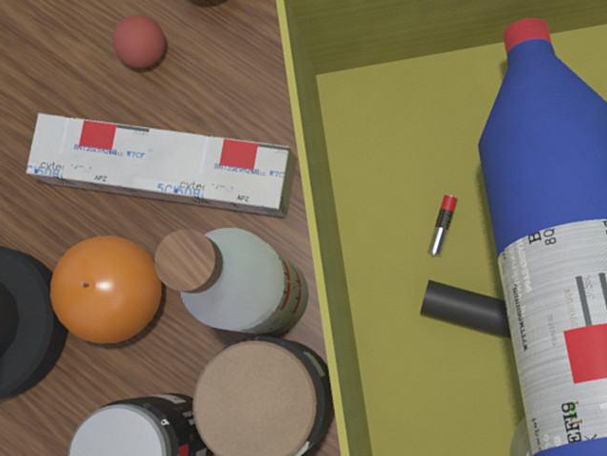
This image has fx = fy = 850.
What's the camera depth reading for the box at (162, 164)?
626 mm

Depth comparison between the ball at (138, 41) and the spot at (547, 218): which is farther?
the ball at (138, 41)

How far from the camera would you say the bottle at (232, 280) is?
453 mm

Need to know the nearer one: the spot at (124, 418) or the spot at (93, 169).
the spot at (124, 418)

